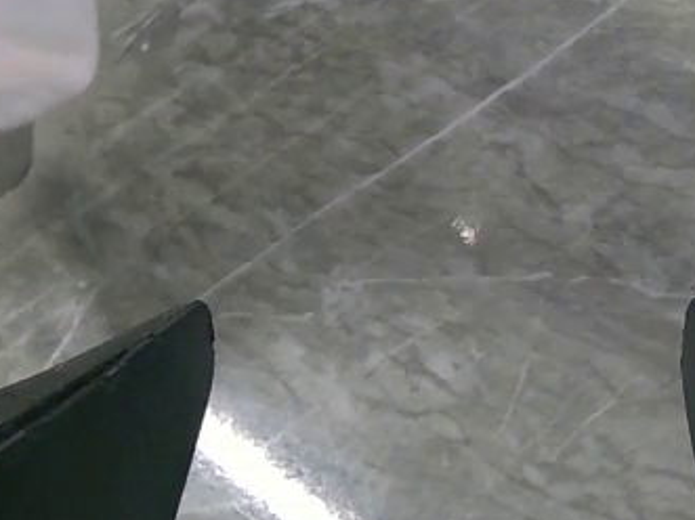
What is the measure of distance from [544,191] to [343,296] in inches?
3.91

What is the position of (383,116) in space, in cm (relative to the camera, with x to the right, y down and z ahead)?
(1.7, -6.7, 38.5)

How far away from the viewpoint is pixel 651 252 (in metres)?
0.325

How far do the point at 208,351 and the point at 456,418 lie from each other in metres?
0.203

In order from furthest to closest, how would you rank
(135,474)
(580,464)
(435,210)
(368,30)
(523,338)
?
(368,30) → (435,210) → (523,338) → (580,464) → (135,474)

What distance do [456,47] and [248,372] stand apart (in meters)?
0.176

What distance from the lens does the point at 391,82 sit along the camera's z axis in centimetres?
38.8

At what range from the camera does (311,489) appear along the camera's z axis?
35.0 centimetres

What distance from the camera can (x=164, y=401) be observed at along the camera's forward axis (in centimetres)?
13.2

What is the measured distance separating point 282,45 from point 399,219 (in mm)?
115

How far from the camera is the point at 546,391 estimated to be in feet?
1.070

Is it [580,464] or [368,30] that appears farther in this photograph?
[368,30]

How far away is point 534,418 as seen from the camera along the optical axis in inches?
12.80

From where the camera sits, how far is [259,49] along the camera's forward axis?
0.419 metres

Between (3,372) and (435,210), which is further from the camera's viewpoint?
(3,372)

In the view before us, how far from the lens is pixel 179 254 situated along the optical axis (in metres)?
0.402

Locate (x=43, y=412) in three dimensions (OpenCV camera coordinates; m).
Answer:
(-0.034, 0.017, 0.100)

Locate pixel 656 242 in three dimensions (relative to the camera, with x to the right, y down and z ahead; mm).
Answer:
(127, -7, 326)

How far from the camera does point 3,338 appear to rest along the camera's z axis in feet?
1.390

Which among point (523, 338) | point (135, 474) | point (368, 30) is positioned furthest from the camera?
point (368, 30)

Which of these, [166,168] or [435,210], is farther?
[166,168]

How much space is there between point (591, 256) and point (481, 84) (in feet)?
0.317

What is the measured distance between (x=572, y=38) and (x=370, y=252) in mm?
134
